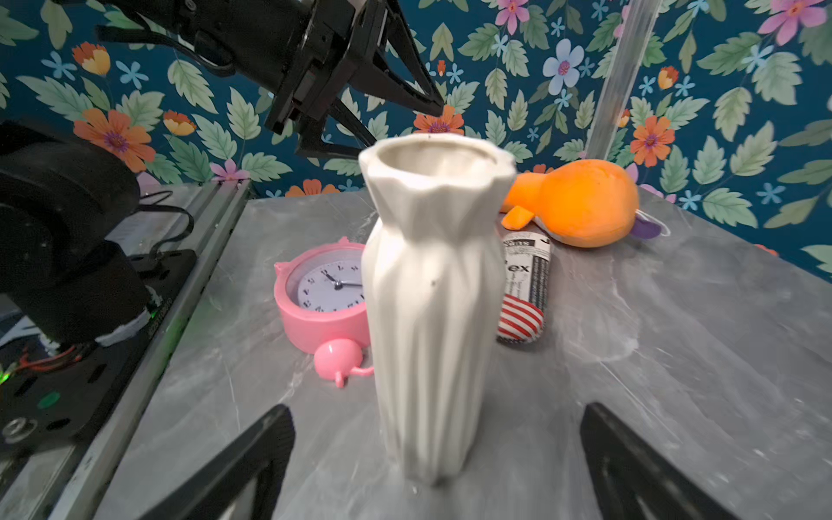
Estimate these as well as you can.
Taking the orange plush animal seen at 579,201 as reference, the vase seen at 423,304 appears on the left side in the photo.
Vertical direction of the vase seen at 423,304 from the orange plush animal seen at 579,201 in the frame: down
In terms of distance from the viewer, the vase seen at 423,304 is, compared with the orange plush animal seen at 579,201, closer.
